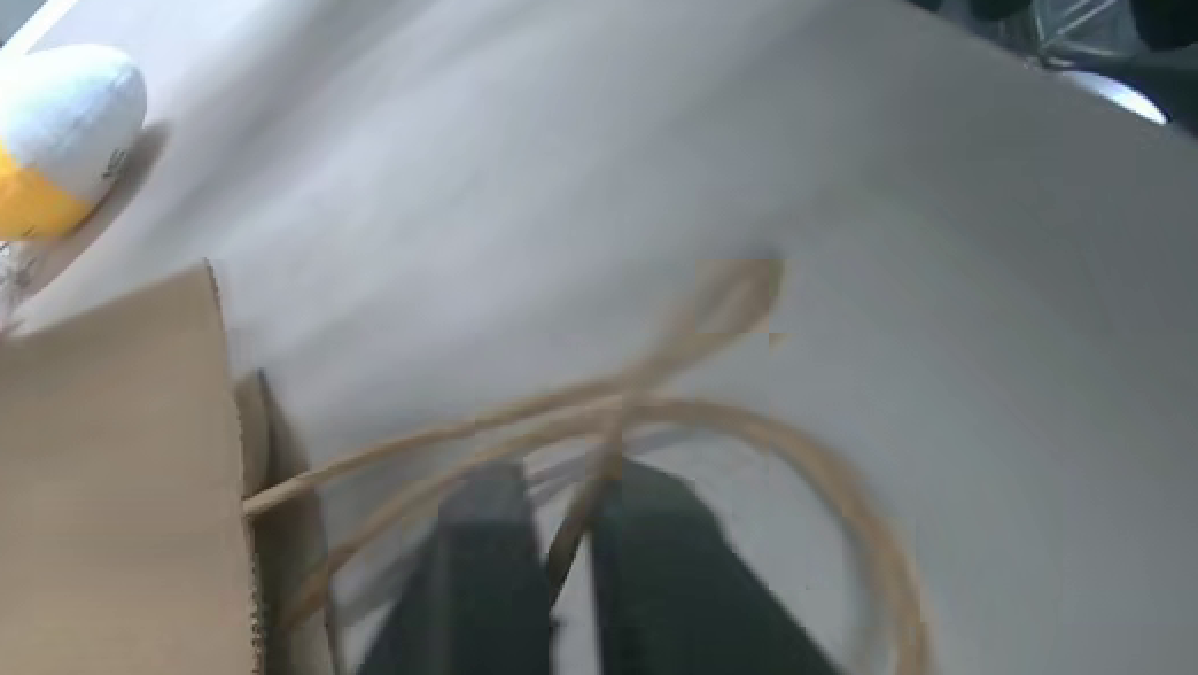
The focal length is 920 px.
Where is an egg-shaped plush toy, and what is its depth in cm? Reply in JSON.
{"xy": [33, 143], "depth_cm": 33.2}
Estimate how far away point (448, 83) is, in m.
0.247
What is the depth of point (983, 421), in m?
0.117
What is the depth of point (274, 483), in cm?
19.7
